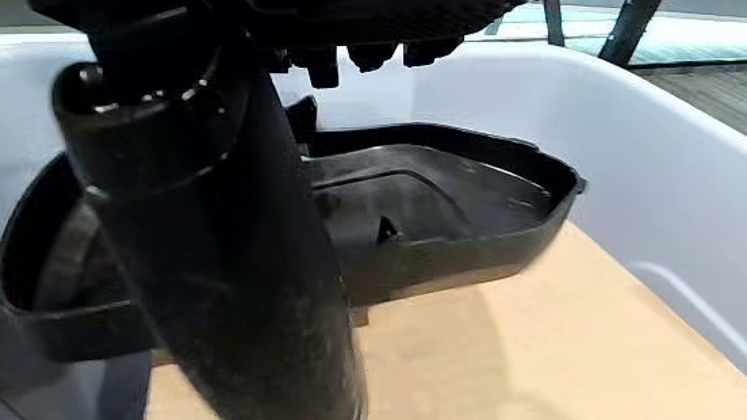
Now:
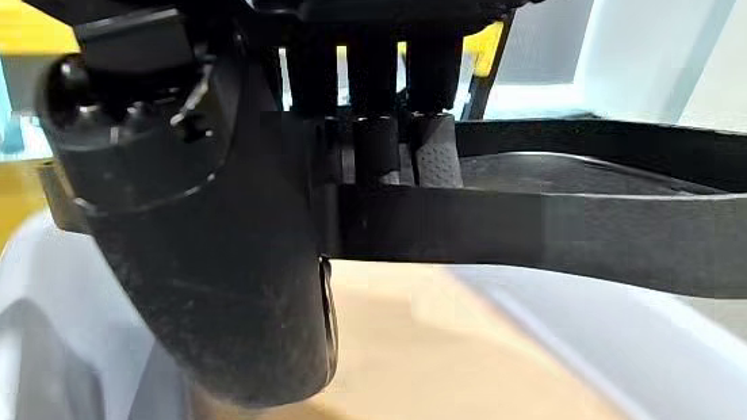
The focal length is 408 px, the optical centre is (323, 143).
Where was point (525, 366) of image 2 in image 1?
[734, 388]
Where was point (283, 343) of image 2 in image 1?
on the gripper
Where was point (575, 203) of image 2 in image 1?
moved
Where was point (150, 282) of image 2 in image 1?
on the gripper
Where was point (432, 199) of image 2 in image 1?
moved
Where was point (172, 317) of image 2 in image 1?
on the gripper
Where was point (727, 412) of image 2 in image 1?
out of view
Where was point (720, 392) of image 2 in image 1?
out of view
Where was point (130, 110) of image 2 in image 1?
on the gripper
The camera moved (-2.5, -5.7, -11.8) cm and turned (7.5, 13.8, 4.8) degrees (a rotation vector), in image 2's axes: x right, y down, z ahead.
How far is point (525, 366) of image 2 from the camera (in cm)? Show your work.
Same point in image 1: (734, 388)
Lens distortion: too large to triangulate
Depth by eye ≈ 26.2 cm
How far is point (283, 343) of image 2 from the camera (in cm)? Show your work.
Same point in image 1: it moves with the camera, so can't triangulate
Depth by eye ≈ 8.2 cm
